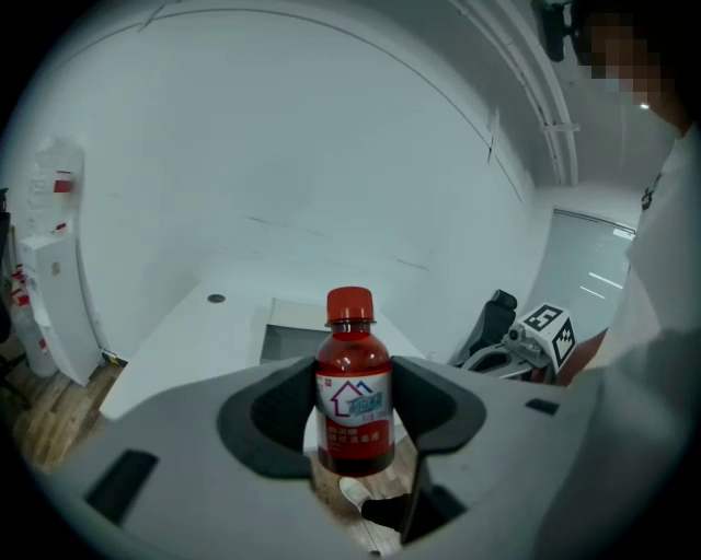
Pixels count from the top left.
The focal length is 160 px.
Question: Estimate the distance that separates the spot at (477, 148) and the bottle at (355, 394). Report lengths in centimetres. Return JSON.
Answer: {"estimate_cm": 140.8}

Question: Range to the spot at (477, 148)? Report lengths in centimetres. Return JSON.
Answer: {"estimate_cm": 75.7}

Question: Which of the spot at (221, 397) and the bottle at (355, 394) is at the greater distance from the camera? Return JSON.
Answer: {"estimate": "bottle at (355, 394)"}

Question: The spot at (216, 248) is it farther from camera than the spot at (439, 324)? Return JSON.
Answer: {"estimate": false}

